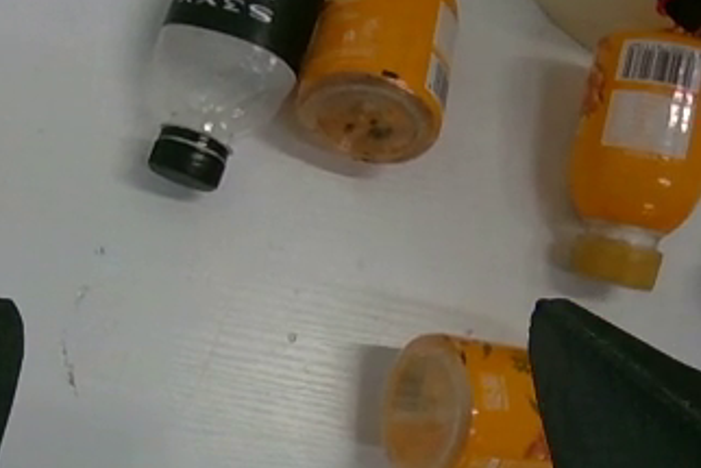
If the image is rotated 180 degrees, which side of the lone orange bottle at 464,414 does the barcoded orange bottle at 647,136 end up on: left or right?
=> left
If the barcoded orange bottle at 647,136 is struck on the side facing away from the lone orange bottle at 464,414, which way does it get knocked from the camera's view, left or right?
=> left
